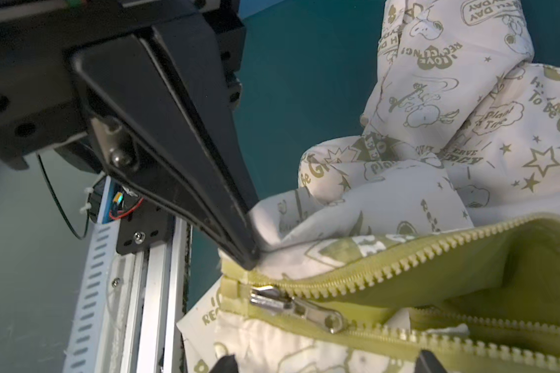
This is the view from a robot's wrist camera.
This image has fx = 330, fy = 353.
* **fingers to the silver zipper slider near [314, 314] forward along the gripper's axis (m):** 0.019
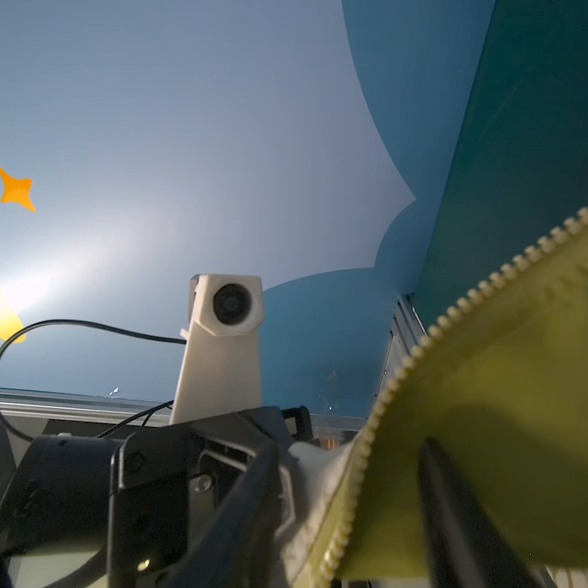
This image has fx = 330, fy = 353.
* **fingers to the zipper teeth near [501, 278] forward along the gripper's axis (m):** 0.005
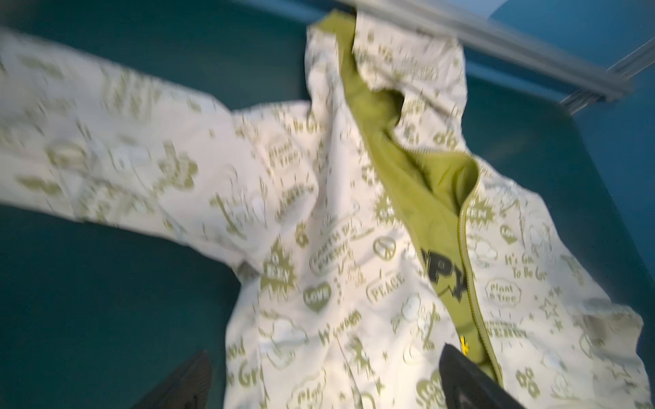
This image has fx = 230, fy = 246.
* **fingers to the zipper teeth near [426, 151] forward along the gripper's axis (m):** 0.260
